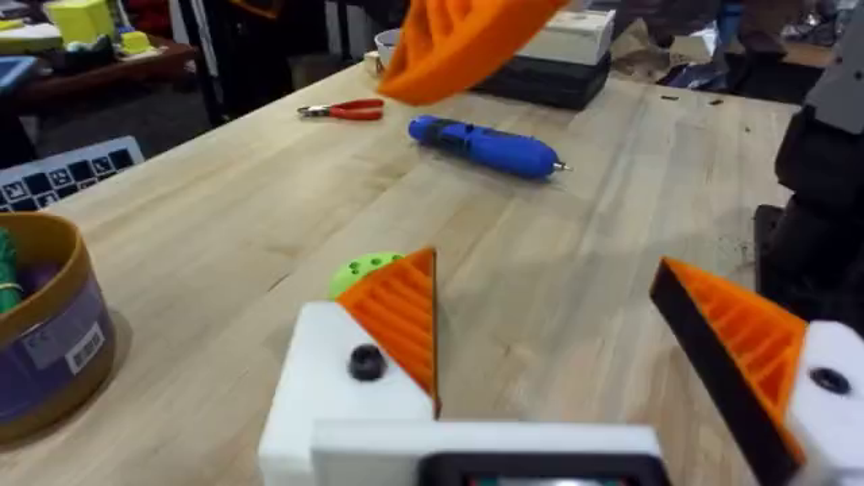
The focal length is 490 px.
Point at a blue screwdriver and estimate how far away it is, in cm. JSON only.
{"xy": [510, 153], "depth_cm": 58.1}
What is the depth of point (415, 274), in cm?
17.2
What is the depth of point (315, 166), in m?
0.628
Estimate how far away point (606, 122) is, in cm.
73.4
